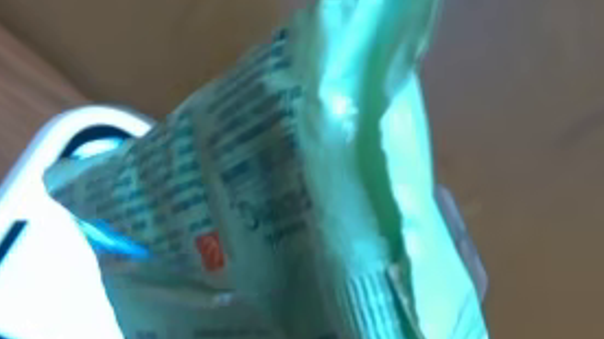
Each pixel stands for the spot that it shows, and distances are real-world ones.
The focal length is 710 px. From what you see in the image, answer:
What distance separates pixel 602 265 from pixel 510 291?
0.05 m

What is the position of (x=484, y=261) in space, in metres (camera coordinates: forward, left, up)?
(0.323, -0.085, -0.043)

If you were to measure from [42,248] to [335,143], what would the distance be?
19.2cm

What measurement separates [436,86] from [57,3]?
0.627 ft

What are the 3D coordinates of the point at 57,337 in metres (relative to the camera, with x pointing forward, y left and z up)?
(0.245, 0.078, -0.055)

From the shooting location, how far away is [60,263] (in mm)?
250

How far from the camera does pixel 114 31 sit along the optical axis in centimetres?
34.8

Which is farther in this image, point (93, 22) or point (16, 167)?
point (93, 22)

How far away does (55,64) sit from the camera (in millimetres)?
370

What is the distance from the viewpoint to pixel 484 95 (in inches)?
10.66

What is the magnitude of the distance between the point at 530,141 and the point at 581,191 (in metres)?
0.03

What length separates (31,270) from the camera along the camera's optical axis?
9.73 inches

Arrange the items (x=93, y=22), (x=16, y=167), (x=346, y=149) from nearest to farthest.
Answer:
(x=346, y=149)
(x=16, y=167)
(x=93, y=22)

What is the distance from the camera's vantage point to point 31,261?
0.812 feet

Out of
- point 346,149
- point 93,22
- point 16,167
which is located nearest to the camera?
point 346,149

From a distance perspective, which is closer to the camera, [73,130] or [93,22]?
[73,130]

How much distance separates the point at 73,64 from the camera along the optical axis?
1.220 feet

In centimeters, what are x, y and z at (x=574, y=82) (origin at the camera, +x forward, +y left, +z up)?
(24.9, -10.0, 3.2)

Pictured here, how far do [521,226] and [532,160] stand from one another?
0.04 meters

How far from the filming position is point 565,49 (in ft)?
0.80

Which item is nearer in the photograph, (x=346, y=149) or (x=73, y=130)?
(x=346, y=149)

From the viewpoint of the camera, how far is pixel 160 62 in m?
0.34

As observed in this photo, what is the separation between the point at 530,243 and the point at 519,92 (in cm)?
7.7
